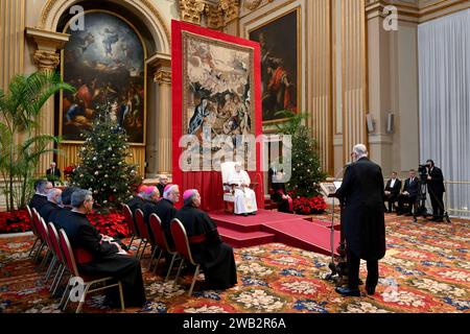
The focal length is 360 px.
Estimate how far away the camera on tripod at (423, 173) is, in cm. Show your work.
Opposite edges: (422, 164), (423, 180)
True size ≈ 41.7 cm
Apparent size = √((423 - 422)² + (180 - 164)²) = 16 px
Depth = focal length · true size / apparent size = 360 · 41.7 / 16 = 938.3 cm
